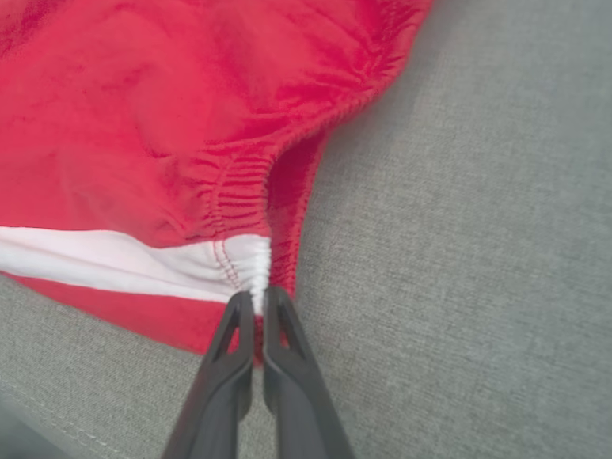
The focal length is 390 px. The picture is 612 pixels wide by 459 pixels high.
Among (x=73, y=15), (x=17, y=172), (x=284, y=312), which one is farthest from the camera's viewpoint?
(x=73, y=15)

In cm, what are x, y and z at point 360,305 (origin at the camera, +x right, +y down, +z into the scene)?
(1.6, 2.3, 12.2)

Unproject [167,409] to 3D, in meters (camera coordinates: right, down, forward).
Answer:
(-0.045, 0.059, 0.121)

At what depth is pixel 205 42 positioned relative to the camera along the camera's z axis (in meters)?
0.16

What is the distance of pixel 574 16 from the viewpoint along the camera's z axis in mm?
155

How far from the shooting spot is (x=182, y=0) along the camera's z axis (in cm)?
16.8

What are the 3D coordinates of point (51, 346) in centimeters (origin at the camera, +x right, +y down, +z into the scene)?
(-9.8, 4.5, 13.8)

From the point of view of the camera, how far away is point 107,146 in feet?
0.49

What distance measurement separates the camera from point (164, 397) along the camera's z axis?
0.12 metres

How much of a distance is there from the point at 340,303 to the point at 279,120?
6.1cm

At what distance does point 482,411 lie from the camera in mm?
107

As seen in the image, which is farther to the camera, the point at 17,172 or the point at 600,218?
the point at 17,172

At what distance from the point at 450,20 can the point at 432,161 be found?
0.07 meters

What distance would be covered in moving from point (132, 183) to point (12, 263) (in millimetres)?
65

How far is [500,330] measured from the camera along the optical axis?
11.4 cm

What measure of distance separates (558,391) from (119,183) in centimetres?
14.5

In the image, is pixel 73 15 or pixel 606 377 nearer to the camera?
pixel 606 377

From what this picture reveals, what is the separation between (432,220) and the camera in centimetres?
12.9

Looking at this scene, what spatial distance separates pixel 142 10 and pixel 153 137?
76mm

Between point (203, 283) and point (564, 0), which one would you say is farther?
point (564, 0)

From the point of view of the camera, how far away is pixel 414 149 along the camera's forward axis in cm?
14.0

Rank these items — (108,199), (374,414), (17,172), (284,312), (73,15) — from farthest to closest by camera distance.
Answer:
(73,15) → (17,172) → (108,199) → (374,414) → (284,312)

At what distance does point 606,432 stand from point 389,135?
0.10 m
